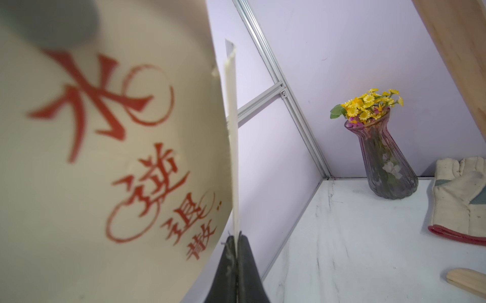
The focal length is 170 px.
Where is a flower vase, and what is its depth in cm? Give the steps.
Position in the image: (392, 177)
Opposite edges: (369, 123), (400, 198)
Apparent size = √((400 − 369)² + (198 − 123)²) = 81 px
Physical size ≈ 20.9 cm
Depth = focal length × physical size ÷ apparent size = 170 × 20.9 ÷ 81 = 43.9 cm
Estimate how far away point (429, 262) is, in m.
0.308
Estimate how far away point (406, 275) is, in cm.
31.0
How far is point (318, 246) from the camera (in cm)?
45.4
